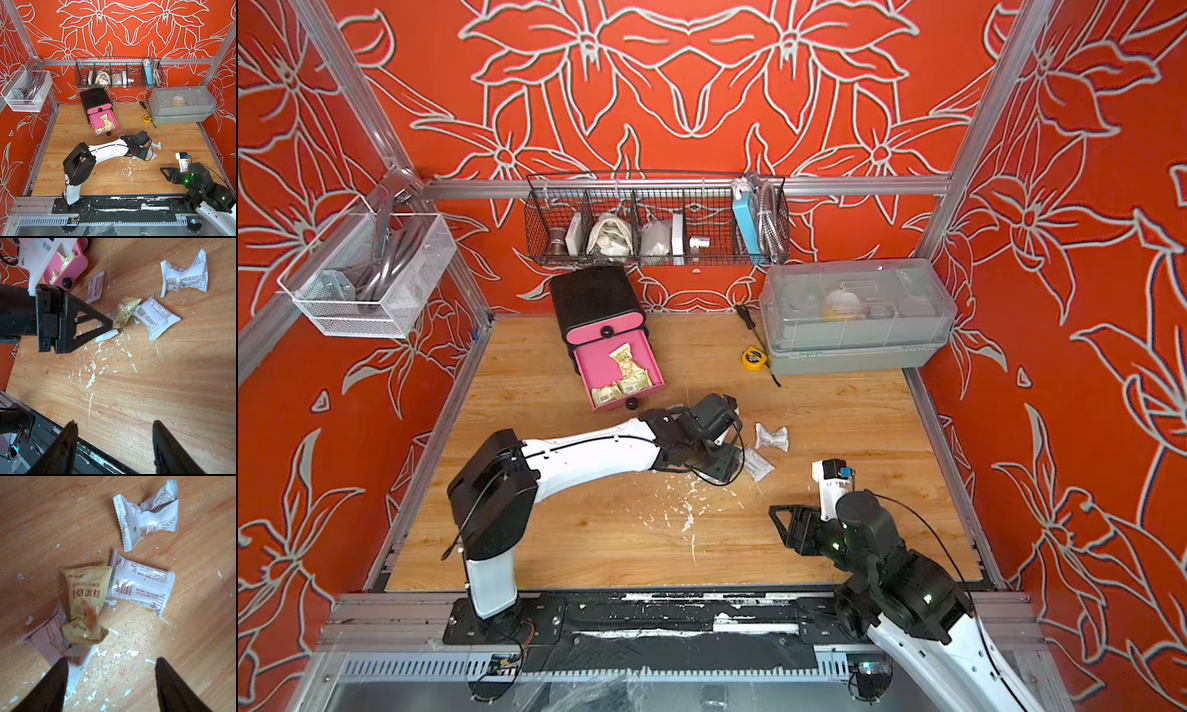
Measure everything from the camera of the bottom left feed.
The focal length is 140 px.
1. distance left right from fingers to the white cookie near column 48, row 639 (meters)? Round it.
0.06 to the left
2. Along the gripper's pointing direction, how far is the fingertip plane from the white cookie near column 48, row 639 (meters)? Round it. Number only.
0.04
